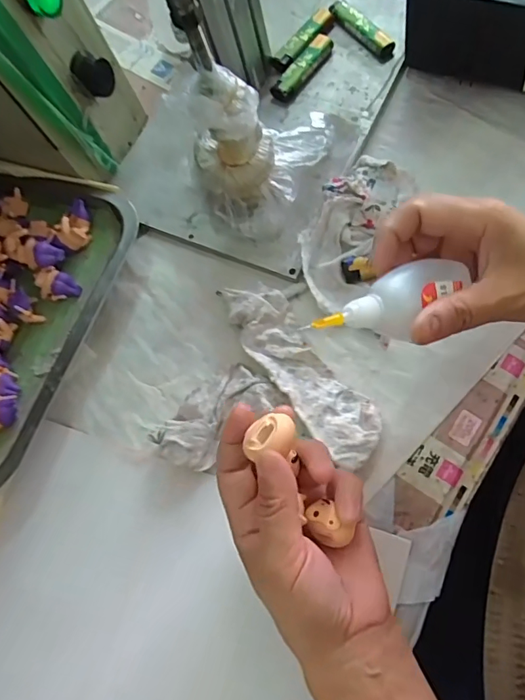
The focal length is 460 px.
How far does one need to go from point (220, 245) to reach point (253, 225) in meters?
0.033

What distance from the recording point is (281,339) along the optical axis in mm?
370

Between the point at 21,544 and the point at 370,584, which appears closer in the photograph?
the point at 370,584

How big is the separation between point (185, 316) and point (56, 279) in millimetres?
105

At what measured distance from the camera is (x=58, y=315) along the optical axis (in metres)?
0.409

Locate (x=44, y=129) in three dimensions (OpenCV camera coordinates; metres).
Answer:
(-0.159, -0.166, 0.378)

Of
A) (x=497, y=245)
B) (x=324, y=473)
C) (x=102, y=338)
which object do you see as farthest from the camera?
(x=102, y=338)

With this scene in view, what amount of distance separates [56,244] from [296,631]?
1.134 feet

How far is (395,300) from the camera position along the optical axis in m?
0.240

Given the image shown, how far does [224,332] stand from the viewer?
383 millimetres

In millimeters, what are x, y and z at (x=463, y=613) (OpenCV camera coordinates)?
(184, 240, 397)

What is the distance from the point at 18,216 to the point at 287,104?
26.3 cm

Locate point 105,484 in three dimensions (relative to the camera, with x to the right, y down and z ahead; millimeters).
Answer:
(-112, 100, 365)

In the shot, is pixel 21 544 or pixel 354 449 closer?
pixel 354 449

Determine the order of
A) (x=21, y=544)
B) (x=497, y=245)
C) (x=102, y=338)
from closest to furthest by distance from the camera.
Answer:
(x=497, y=245)
(x=21, y=544)
(x=102, y=338)

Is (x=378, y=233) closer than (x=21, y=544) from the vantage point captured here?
Yes

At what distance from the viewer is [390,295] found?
9.49 inches

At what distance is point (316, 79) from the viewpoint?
17.47 inches

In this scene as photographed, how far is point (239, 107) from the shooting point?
1.040 ft

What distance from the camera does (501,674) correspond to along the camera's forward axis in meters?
0.328

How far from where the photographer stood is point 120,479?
364mm

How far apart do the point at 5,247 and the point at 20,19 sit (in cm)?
16.3

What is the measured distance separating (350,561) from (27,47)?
0.397m
